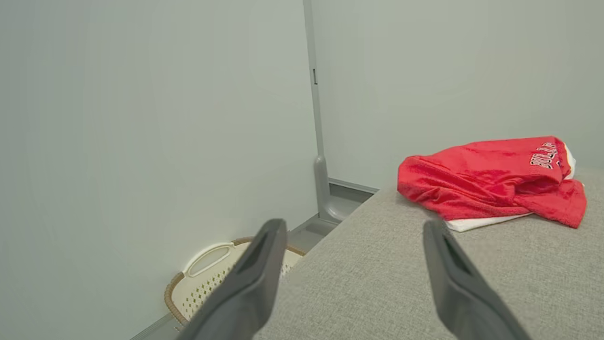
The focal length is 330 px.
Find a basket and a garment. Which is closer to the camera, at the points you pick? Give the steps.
Basket: at (208, 277), depth ≈ 67.8 cm
Garment: at (493, 179), depth ≈ 39.7 cm
Depths: 39.7 < 67.8
Closer to the camera: garment
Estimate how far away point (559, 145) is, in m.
0.442
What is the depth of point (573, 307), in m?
0.260
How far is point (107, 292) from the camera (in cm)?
54.3
